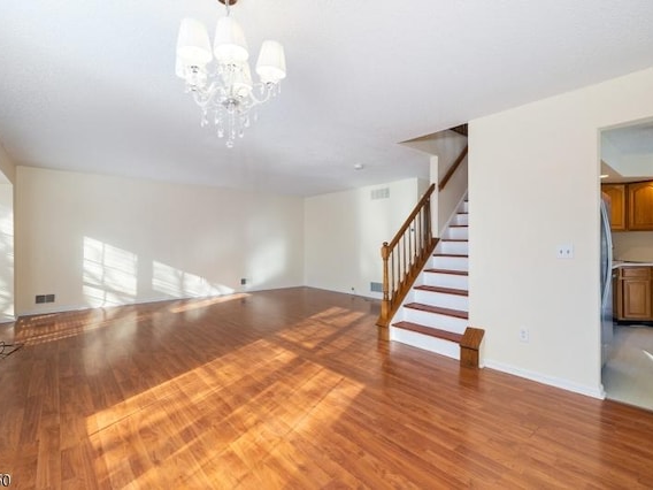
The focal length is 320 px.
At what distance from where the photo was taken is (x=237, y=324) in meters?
4.59

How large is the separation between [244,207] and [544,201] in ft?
19.7

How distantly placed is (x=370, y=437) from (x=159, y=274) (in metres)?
5.64

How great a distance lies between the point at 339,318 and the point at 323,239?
10.8 ft

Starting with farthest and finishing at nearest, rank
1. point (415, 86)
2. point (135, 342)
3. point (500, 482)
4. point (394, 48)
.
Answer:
point (135, 342), point (415, 86), point (394, 48), point (500, 482)

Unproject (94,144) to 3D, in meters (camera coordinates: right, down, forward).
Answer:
(-2.86, -1.24, 3.88)

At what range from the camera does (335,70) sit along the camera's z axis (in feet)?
7.47

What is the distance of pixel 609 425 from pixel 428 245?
2680mm

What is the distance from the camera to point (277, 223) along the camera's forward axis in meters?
8.06

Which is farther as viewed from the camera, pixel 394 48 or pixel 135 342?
pixel 135 342

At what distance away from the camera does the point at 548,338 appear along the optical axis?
2.81 meters

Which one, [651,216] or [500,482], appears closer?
[500,482]

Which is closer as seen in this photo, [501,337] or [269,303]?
[501,337]

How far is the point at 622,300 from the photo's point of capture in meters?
4.85

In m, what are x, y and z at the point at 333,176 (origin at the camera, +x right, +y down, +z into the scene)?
(0.13, -1.27, 5.97)

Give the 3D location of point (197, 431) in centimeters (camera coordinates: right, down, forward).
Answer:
(-82, 118, 202)

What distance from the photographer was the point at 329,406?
2.35m

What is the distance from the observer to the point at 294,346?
12.0 ft

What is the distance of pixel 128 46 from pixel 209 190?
5.15 meters

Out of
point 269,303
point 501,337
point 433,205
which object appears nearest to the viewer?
point 501,337

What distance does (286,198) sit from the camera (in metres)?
8.24

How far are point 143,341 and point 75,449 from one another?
2.15 metres

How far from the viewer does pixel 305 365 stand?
10.3 feet
